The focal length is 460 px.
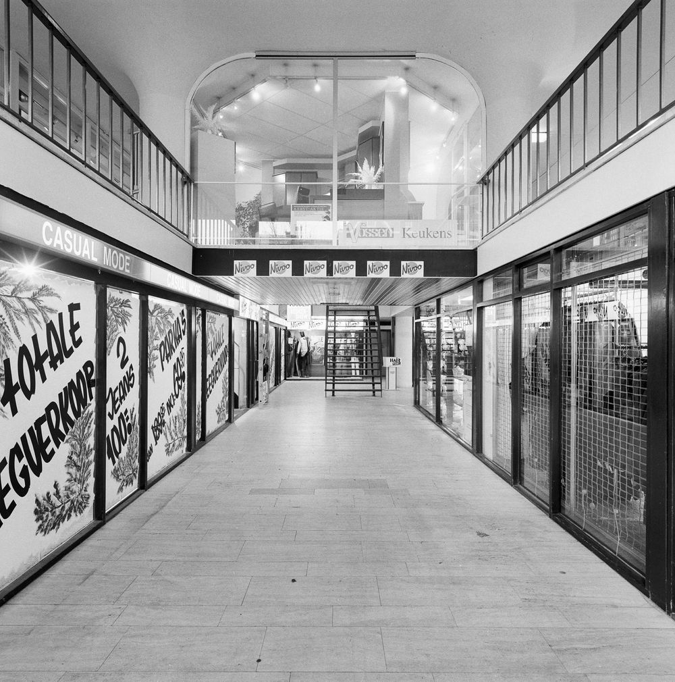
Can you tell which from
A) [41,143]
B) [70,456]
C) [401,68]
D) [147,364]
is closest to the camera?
[41,143]

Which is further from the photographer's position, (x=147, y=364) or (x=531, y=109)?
(x=531, y=109)

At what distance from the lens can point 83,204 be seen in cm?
343

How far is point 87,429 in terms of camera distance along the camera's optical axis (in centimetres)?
370

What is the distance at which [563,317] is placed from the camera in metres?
4.08

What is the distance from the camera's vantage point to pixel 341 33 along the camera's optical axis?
6281 millimetres

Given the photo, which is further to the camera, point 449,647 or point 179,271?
point 179,271

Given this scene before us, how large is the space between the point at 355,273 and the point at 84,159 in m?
3.61

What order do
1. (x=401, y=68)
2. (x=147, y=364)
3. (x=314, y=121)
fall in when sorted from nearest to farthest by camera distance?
(x=147, y=364) → (x=401, y=68) → (x=314, y=121)

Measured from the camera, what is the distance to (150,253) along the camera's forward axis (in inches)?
186

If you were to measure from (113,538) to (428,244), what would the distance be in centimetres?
496

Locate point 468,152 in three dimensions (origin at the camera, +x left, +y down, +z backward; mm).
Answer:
(-1933, -2792, -6824)

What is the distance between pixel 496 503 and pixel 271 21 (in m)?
6.50

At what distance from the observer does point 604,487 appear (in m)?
3.42

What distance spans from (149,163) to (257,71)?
4.54 m

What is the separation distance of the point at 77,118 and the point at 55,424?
656 centimetres

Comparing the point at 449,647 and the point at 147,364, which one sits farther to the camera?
the point at 147,364

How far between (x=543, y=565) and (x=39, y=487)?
350 cm

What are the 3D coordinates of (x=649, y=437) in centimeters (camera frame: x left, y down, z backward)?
(-189, 58, -280)

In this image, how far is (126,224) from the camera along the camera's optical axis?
4.18 m

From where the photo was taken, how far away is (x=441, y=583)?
9.93 ft

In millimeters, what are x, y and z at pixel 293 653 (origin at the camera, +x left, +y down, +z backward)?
(222, 1594, -2350)

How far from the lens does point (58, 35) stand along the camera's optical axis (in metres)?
3.29
